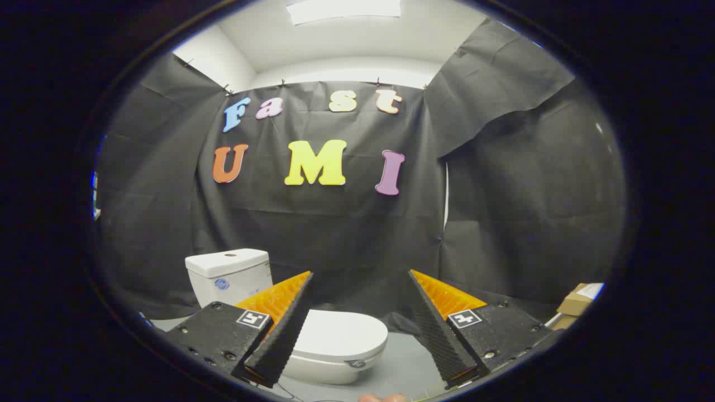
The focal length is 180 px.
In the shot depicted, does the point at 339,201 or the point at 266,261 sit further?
the point at 339,201

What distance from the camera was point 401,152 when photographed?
109.7 centimetres

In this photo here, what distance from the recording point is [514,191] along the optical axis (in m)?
0.474

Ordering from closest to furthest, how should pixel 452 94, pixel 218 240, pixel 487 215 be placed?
1. pixel 487 215
2. pixel 452 94
3. pixel 218 240

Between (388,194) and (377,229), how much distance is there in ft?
0.848

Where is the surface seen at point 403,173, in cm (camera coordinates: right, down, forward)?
(25.0, -21.3, 108.7)

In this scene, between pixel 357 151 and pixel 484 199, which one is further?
pixel 357 151

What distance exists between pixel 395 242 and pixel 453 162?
2.093 ft

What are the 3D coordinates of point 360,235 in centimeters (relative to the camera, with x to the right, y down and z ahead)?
(-1.6, 22.5, 108.6)

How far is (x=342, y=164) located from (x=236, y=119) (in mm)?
1050

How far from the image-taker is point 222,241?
977mm

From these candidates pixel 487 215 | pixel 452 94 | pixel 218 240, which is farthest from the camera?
pixel 218 240

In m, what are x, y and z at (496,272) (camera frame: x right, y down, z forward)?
(0.518, 0.306, 0.496)

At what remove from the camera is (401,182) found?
1.087 metres

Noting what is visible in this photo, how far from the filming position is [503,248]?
0.499 m

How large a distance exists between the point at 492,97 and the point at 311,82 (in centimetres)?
133.9

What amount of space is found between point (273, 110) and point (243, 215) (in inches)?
36.15

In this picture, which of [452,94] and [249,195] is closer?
[452,94]

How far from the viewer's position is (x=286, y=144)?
3.497 ft

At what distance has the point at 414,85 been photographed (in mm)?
1183

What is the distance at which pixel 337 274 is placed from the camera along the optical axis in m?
1.069

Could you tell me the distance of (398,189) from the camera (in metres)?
1.085

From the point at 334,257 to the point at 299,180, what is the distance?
0.591 meters
